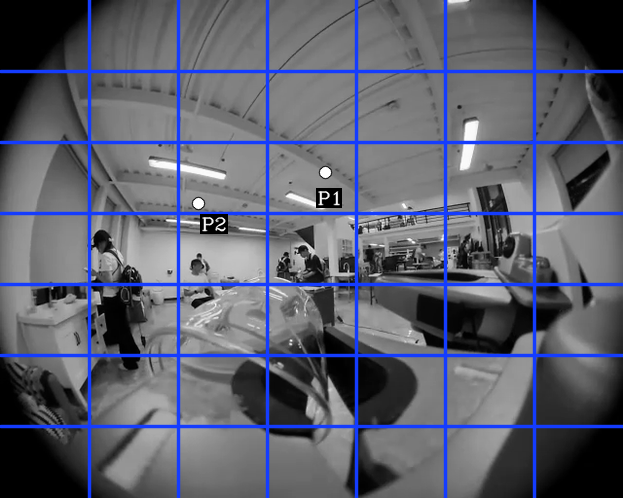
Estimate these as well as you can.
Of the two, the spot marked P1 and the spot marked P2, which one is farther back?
the spot marked P2
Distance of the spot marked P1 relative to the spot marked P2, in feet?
10.5 ft
